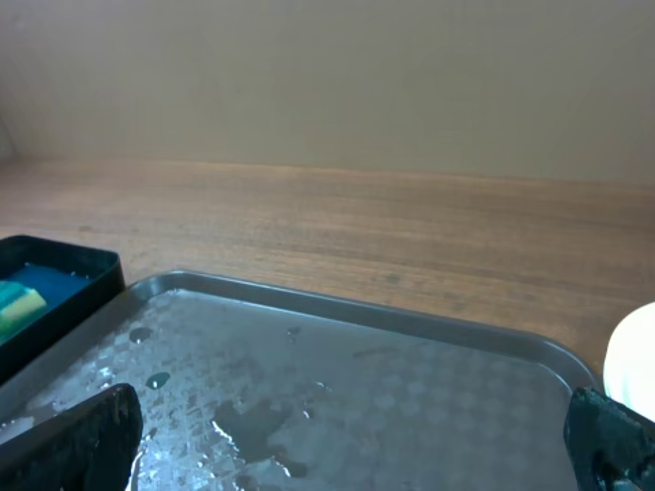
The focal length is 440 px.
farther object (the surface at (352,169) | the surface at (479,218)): the surface at (352,169)
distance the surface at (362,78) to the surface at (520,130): 21.7 centimeters
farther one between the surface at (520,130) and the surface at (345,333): the surface at (520,130)
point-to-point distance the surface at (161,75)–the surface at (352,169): 34.2 centimeters
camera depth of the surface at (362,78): 59.1 centimeters
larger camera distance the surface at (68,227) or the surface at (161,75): the surface at (161,75)
